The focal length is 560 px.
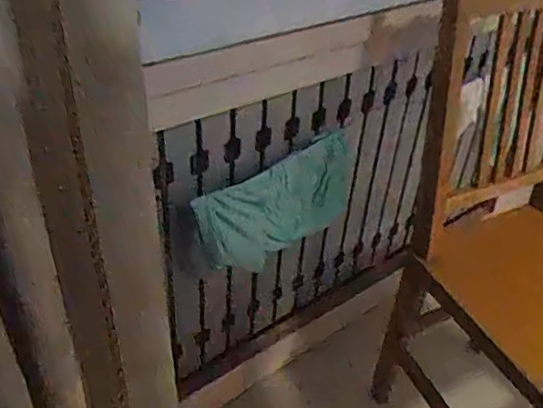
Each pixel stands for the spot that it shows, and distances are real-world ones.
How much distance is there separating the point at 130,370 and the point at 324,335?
47.0 centimetres

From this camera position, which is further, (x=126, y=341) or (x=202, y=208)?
(x=126, y=341)

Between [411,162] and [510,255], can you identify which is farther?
[411,162]

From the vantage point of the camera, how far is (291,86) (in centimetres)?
85.3

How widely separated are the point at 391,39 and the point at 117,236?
55.4 centimetres

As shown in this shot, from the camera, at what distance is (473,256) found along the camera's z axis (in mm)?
1012

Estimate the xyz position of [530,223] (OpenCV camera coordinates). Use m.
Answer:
(0.480, 0.036, 1.042)

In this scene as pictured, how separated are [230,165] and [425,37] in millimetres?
436

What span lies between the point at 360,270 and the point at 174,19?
2.550 feet

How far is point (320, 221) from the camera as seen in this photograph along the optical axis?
1.04m

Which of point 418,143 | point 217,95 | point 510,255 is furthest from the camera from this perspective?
point 418,143

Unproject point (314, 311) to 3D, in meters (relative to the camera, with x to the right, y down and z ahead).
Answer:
(0.096, 0.237, 1.247)

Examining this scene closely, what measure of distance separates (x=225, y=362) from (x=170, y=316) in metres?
0.20

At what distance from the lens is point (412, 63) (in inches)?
41.28

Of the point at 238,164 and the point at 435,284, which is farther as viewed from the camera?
the point at 435,284

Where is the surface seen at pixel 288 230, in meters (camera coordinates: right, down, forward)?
(0.030, 0.047, 0.985)

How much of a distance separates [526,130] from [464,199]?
15.5 centimetres

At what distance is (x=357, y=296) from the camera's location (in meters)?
1.31

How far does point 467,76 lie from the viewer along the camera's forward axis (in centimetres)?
82.9

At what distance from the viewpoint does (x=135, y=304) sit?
0.94m

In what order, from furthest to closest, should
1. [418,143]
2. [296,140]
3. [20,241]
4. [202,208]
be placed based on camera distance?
1. [418,143]
2. [296,140]
3. [202,208]
4. [20,241]

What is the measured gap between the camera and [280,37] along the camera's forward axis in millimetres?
764

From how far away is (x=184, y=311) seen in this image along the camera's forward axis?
1.01m
